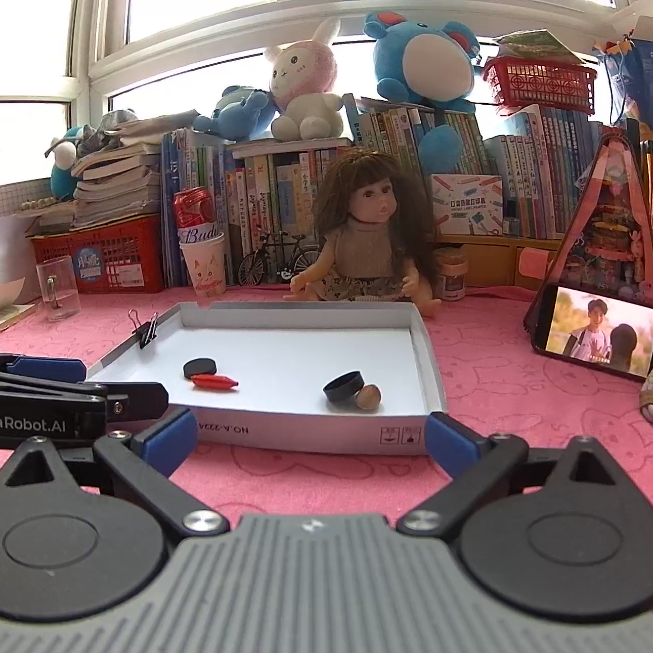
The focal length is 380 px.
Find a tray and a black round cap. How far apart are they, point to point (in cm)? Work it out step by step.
Tray: pixel (280, 350), depth ≈ 40.7 cm
Black round cap: pixel (348, 384), depth ≈ 29.6 cm
Gap in the image plane ≈ 6.6 cm
Depth gap = 40.7 - 29.6 = 11.1 cm
Total distance = √(gap in the image plane² + depth gap²) = √(6.6² + 11.1²) = 12.9 cm
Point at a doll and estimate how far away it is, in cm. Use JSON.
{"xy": [376, 227], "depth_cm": 50.9}
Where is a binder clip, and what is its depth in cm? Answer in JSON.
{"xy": [145, 332], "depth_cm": 39.1}
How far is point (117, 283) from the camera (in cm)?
69.6
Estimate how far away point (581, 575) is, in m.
0.035
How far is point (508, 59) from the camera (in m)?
0.463
